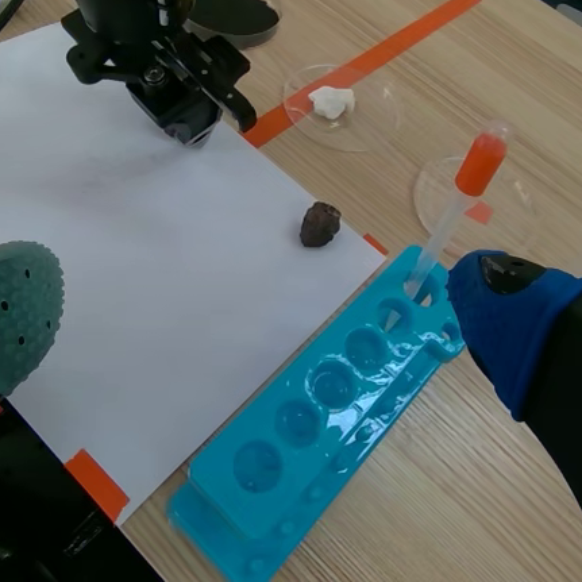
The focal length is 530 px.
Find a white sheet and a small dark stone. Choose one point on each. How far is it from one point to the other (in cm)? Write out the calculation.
White sheet: at (195, 285), depth ≈ 30.5 cm
Small dark stone: at (320, 224), depth ≈ 32.3 cm
Offset in the image plane ≈ 8.1 cm
Depth offset = 32.3 − 30.5 = 1.8 cm
Total distance = √(offset in the image plane² + depth offset²) = √(8.1² + 1.8²) = 8.3 cm
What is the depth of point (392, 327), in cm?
29.6
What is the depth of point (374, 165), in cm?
38.3
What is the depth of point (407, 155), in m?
0.395
